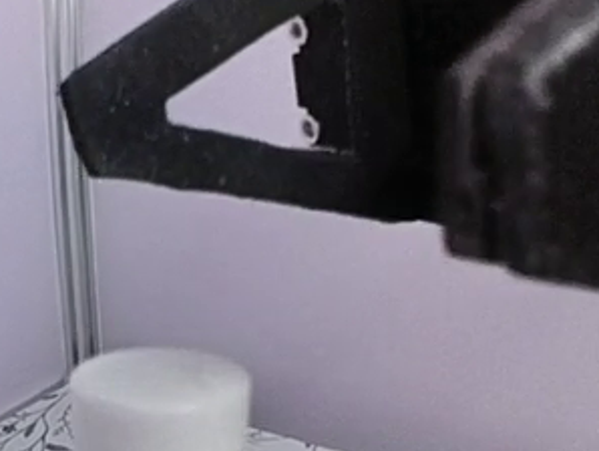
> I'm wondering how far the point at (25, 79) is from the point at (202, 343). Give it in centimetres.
approx. 34.5 centimetres
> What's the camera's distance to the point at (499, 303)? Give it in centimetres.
approx. 60.6 centimetres
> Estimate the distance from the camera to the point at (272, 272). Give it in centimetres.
approx. 68.6 centimetres
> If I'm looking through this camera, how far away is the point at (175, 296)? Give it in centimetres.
approx. 73.6 centimetres
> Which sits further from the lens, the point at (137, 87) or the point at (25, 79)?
the point at (25, 79)
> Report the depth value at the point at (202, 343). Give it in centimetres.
approx. 73.4 centimetres
